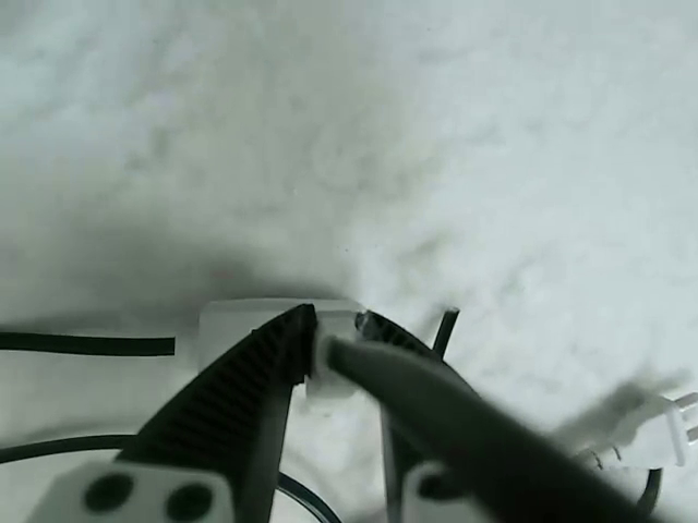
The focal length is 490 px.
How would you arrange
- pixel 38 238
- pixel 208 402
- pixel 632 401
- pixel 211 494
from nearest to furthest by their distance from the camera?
pixel 211 494
pixel 208 402
pixel 38 238
pixel 632 401

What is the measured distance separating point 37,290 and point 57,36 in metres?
0.07

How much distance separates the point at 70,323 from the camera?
0.15 m

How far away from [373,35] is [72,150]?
0.10 m

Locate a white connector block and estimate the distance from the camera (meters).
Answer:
[236, 321], 0.141 meters

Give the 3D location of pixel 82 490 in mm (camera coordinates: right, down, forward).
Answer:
(-39, 32, 70)

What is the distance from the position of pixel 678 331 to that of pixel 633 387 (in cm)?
2.5

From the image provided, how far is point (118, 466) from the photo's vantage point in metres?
0.07

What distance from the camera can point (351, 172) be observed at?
153 millimetres

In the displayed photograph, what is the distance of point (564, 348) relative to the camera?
0.17 m

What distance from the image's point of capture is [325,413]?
15.7 cm

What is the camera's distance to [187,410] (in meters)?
0.09

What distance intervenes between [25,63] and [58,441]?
11.1 centimetres

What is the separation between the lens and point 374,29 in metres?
0.15

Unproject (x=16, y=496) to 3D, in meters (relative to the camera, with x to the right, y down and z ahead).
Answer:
(-0.104, 0.071, 0.148)

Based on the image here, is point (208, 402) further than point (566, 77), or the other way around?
point (566, 77)

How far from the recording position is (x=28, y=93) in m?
0.14

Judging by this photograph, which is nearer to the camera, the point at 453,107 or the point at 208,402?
the point at 208,402
